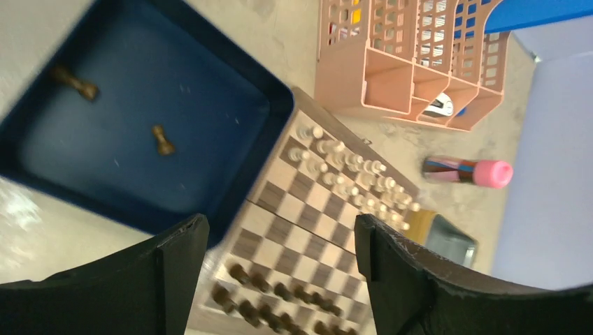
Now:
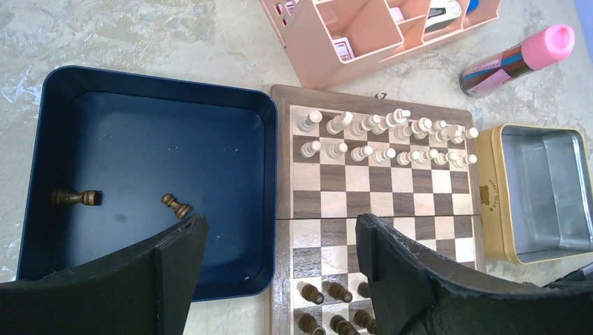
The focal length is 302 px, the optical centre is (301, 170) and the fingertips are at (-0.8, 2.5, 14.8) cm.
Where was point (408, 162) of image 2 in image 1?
[361, 204]
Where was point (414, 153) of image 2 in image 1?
[369, 200]
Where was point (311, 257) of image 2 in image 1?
[251, 242]
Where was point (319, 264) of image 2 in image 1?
[255, 251]
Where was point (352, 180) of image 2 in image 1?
[313, 196]
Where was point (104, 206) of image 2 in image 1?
[96, 105]
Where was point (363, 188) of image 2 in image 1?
[319, 208]
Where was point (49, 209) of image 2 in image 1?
[47, 80]
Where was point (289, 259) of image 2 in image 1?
[233, 234]
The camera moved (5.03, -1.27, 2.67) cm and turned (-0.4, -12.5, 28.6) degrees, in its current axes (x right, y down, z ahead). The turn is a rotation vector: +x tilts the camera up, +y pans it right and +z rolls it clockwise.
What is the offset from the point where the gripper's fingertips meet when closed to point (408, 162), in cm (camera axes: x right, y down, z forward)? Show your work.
Match in image 1: (361, 204)
Lens distortion: small
Without the rotation = (361, 204) rotated by (0.4, 12.5, -28.6) degrees = (440, 152)
Disparity in x = 440 - 408 = 32 px
Pixels from centre = 440 - 301 = 139 px
Depth = (focal length * move right - pixels from centre * move ahead) / disparity = (302 * 5.03 - 139 * 2.67) / 32 = (1519.06 - 371.13) / 32 = 1147.93 / 32 = 35.9 cm
Right of the camera ≈ 12.9 cm
Down from the camera ≈ -1.0 cm
Offset = (right, down, depth) - fingertips = (12.9, -1.0, 35.9) - (-0.8, 2.5, 14.8) = (13.7, -3.5, 21.1) cm
Is that point where the fingertips would close? no
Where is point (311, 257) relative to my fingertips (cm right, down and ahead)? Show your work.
Match in image 1: (251, 242)
Lens distortion: small
Without the rotation = (251, 242) rotated by (0.4, 12.5, -28.6) degrees = (355, 239)
Disparity in x = 355 - 311 = 44 px
Pixels from centre = 355 - 301 = 54 px
Depth = (focal length * move right - pixels from centre * move ahead) / disparity = (302 * 5.03 - 54 * 2.67) / 44 = (1519.06 - 144.18) / 44 = 1374.88 / 44 = 31.2 cm
Right of the camera = (x - centre x) * depth / focal length = (311 - 301) * 31.2 / 302 = 1.0 cm
Down from the camera = (y - centre y) * depth / focal length = (257 - 170) * 31.2 / 302 = 9.0 cm
Offset = (right, down, depth) - fingertips = (1.0, 9.0, 31.2) - (-0.8, 2.5, 14.8) = (1.8, 6.5, 16.4) cm
Is that point where the fingertips would close? no
